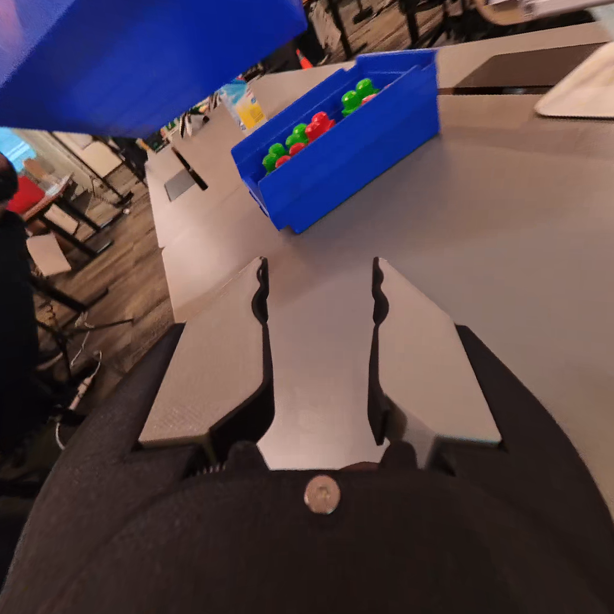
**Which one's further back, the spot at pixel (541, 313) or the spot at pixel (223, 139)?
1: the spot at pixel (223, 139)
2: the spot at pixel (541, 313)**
1

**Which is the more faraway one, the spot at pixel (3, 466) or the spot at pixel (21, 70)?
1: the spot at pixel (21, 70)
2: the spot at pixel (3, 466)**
2

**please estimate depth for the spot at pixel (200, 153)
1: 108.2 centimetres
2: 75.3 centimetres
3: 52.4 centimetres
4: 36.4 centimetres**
1

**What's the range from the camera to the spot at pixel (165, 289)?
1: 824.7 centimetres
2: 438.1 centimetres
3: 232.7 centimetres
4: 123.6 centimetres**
3

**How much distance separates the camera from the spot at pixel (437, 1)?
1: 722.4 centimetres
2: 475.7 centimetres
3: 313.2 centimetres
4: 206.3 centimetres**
4

